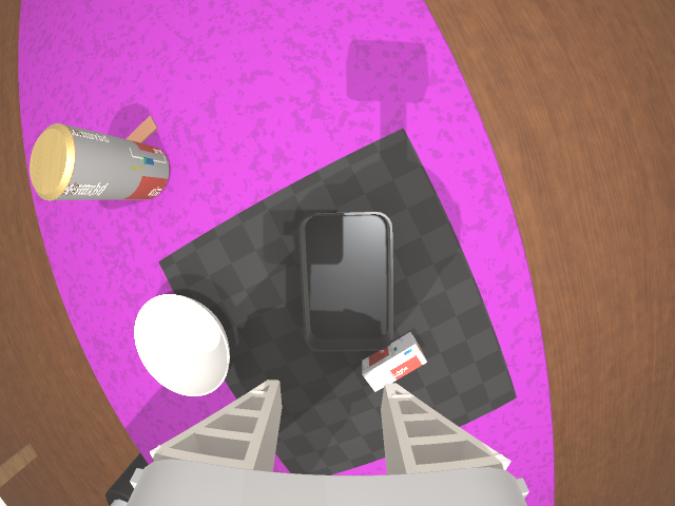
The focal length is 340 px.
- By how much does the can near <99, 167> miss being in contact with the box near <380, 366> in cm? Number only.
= 24.8
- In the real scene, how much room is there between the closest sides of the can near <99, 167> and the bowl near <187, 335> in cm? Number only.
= 8.9
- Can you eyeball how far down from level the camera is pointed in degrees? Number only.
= 82
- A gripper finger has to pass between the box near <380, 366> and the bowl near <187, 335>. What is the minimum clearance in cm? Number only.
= 11.3
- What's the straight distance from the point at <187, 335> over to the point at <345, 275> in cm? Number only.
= 16.9
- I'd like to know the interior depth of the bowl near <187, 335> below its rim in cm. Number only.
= 4.3
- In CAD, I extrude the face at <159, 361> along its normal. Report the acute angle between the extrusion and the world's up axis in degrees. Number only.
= 63
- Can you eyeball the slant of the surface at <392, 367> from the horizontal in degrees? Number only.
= 0
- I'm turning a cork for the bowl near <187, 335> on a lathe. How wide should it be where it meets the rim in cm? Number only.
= 9.4
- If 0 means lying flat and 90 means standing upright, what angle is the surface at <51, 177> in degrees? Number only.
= 0
